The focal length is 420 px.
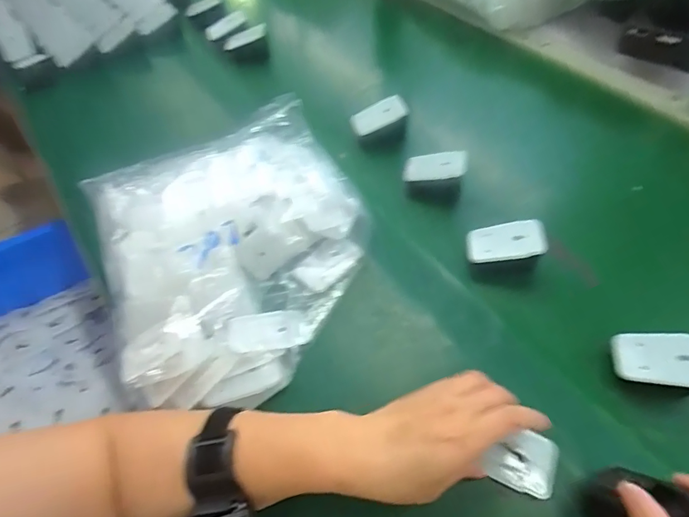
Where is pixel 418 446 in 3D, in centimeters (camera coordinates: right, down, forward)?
(4.8, 12.2, 27.6)

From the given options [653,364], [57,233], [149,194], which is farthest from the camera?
[57,233]

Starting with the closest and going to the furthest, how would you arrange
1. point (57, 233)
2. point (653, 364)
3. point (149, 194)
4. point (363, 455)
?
point (363, 455), point (653, 364), point (149, 194), point (57, 233)

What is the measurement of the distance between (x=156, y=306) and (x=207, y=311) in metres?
0.05

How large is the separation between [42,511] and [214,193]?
11.34 inches

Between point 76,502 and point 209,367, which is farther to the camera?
point 209,367

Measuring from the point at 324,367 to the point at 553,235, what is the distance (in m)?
0.56

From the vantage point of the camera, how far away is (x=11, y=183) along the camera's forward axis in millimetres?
1397

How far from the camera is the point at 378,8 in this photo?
33.86 inches

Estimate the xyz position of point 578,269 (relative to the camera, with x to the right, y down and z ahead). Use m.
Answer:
(0.398, 0.018, 0.720)

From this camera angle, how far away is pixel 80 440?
293 mm

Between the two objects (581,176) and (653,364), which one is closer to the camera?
(653,364)

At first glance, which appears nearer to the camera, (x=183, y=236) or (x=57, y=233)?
(x=183, y=236)

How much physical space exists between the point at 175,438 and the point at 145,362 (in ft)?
0.33

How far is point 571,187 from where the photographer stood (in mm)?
716

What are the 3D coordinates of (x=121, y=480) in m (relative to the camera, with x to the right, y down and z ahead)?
(-0.152, 0.152, 0.290)

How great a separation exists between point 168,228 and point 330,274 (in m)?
0.16

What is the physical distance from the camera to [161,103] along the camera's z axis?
29.12 inches

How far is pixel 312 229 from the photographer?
1.443 ft

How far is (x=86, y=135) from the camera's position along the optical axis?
2.588ft

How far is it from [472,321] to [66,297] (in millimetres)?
649

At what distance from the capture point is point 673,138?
0.58m

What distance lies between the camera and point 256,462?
0.28 metres
